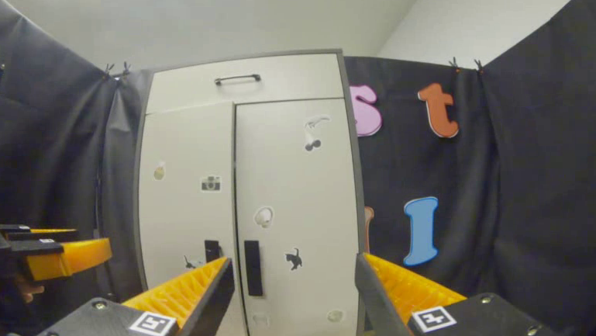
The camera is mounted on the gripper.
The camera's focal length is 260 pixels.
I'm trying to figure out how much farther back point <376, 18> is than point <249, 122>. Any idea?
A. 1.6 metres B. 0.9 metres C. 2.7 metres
A
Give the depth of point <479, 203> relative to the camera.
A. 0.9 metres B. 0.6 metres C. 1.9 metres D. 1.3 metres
A
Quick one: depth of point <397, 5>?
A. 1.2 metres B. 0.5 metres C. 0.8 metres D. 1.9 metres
D
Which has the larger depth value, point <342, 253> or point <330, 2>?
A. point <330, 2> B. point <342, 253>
A
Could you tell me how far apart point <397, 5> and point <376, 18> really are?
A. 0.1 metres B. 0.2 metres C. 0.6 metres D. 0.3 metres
D
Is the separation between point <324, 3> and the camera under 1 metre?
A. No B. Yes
A
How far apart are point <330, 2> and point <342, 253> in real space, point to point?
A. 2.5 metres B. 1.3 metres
A
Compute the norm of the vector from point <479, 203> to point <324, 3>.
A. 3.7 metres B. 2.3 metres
B
